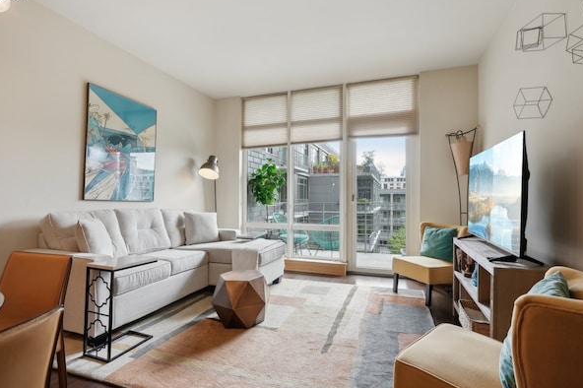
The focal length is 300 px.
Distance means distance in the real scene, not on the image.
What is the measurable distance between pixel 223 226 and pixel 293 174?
58.1 inches

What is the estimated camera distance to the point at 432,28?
2.95 m

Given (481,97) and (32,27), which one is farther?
(481,97)

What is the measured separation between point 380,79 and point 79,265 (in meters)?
4.02

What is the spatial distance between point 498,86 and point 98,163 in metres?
4.09

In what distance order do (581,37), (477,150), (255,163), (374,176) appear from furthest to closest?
1. (255,163)
2. (374,176)
3. (477,150)
4. (581,37)

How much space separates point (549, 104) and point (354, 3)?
1689mm

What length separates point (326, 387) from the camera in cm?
164

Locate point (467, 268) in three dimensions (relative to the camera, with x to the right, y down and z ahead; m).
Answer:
(1.47, 0.62, 2.49)

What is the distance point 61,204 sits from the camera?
2.83 metres

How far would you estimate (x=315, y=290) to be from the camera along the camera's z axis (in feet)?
11.4

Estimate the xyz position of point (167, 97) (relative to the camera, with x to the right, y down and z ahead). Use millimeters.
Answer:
(-1673, -1300, 4122)

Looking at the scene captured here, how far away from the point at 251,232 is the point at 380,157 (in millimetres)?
2378

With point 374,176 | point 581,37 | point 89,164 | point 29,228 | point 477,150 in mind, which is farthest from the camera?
point 374,176

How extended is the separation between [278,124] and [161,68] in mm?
1776

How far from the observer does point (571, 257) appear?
1.71 m

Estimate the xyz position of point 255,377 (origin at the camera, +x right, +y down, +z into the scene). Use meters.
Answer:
(-0.21, 1.06, 1.73)

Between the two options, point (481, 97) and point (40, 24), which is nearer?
point (40, 24)

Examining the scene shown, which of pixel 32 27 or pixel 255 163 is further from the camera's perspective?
pixel 255 163

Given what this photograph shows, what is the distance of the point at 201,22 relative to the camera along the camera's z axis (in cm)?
289

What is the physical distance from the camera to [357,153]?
4.40m

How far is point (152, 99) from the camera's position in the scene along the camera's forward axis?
3.85m

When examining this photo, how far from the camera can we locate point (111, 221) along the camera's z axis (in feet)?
9.83
